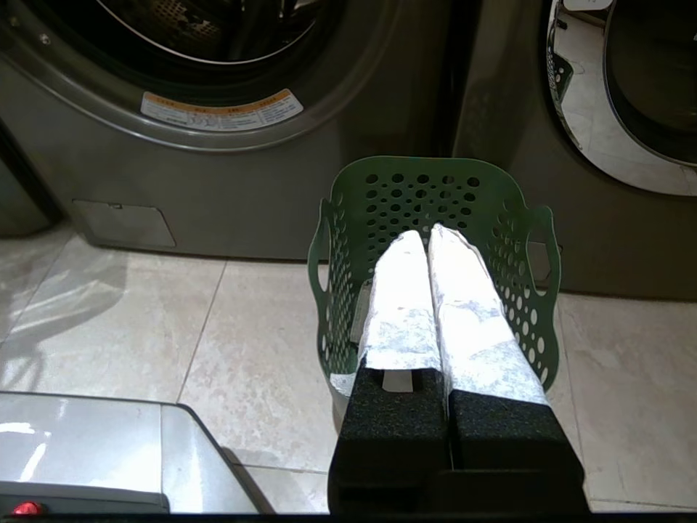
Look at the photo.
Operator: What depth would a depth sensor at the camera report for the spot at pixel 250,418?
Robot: 80 centimeters
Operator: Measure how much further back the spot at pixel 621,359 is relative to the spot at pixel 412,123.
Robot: 14 centimeters
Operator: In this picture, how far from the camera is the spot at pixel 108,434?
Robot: 53 centimeters
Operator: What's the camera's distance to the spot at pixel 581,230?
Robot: 78 centimeters
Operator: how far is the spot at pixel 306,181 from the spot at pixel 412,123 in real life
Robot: 21 centimeters
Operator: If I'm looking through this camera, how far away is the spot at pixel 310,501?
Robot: 72 centimeters
